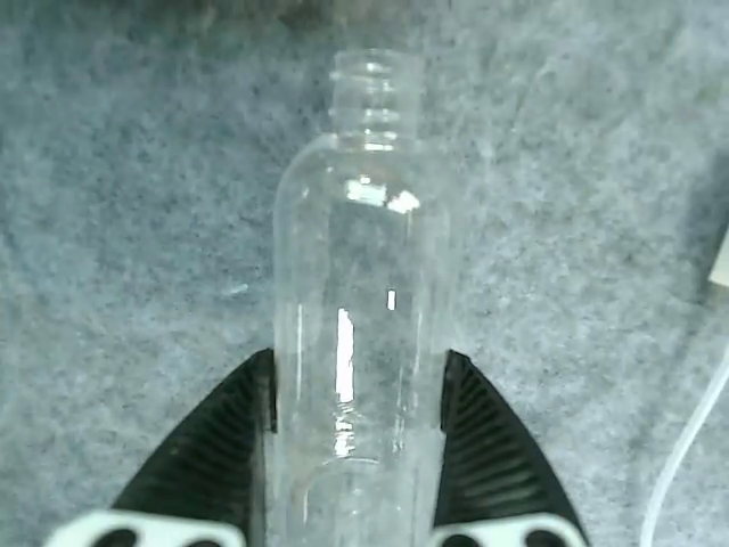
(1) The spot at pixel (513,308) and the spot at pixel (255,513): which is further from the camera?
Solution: the spot at pixel (513,308)
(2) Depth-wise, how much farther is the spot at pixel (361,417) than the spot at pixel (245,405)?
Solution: 30 mm
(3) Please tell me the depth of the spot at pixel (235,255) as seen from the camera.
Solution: 134 mm
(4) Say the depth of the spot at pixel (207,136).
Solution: 126 mm
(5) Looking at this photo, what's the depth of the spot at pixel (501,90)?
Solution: 120 mm
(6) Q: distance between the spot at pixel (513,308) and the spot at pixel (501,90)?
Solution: 54 mm
